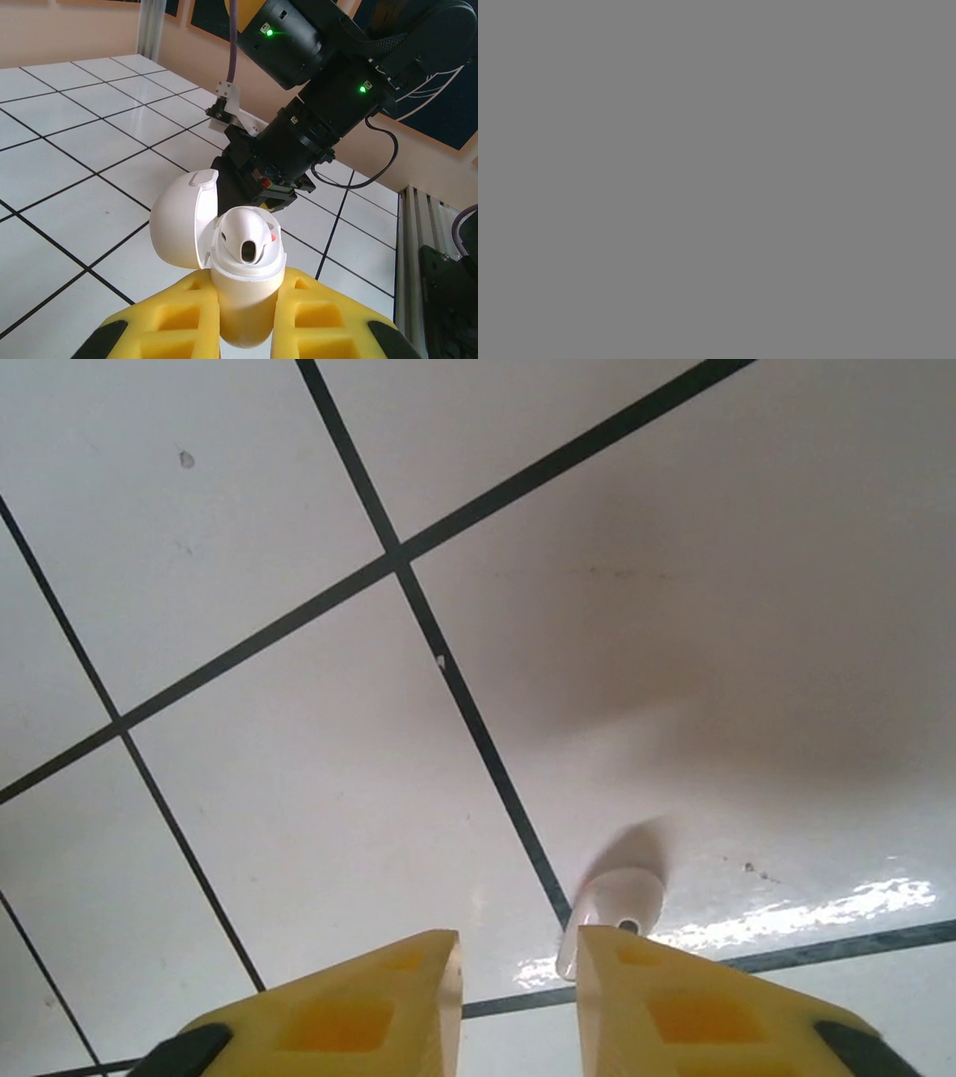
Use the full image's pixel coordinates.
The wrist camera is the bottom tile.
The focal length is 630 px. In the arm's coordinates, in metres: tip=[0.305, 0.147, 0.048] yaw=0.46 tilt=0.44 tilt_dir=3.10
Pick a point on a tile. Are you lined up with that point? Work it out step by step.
Tile: pixel (316, 787)
Where the gripper would land: (587, 855)
Gap right in the image ≈ -0.065 m
Gap up in the image ≈ 0.008 m
Image right, in the arm's axes = (cos(yaw), sin(yaw)) = (cos(0.46), sin(0.46)) = (0.896, 0.444)
Image up, in the arm's axes = (-sin(yaw), cos(yaw)) = (-0.444, 0.896)
Move = gap right · image right + gap up · image up = -0.065 · (0.896, 0.444) + 0.008 · (-0.444, 0.896) = (-0.062, -0.022) m
Target = tip + move = (0.305, 0.147) + (-0.062, -0.022) = (0.243, 0.125) m
Distance to move = √((-0.062)² + (-0.022)²) = 0.066 m
Lined up (within 0.02 m)? 0.066 ≥ 0.02, so no
